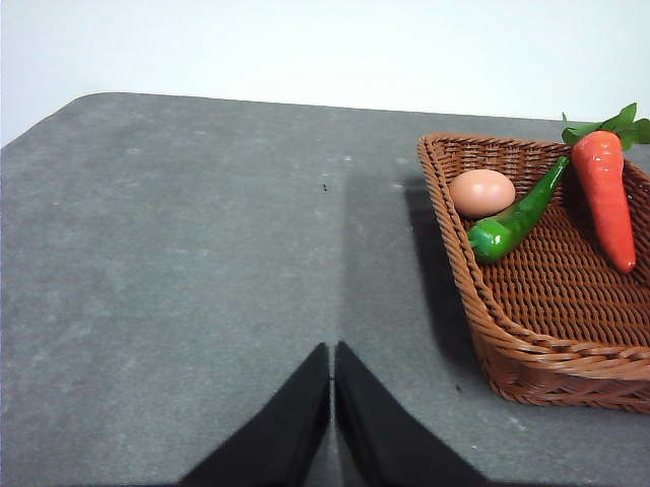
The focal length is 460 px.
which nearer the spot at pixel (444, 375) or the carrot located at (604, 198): The spot at pixel (444, 375)
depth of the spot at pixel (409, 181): 51.4 centimetres
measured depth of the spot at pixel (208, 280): 34.2 centimetres
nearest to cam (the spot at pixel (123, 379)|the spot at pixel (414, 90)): The spot at pixel (123, 379)
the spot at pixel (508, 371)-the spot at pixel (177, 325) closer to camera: The spot at pixel (508, 371)
